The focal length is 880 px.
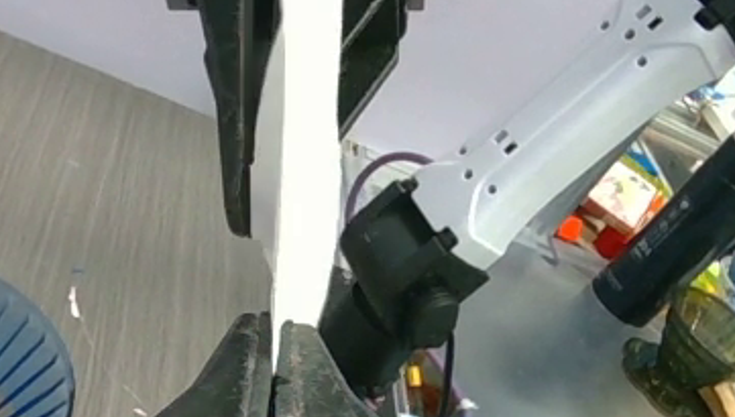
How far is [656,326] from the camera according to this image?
3.031 ft

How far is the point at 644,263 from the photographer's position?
2.901ft

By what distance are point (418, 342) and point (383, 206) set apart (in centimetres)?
9.0

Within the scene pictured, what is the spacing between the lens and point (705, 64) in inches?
19.66

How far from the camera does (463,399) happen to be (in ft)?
2.254

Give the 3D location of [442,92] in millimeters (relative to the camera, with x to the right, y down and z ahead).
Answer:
(70, -112, 870)

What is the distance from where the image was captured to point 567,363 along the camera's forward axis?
2.630 feet

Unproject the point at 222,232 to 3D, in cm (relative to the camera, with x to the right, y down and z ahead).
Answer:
(-11.6, 1.9, 69.2)

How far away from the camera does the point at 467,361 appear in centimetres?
72.9

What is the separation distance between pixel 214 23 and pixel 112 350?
0.383m

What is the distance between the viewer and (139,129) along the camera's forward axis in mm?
740

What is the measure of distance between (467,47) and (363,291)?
33.7 centimetres

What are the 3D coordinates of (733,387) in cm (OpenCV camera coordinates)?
(32.7, 16.2, 82.1)

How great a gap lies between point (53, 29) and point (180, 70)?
4.61 inches

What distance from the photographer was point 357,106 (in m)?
0.253

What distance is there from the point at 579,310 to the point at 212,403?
81.8 cm

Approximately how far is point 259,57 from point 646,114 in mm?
360

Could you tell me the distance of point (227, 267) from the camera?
2.176 feet
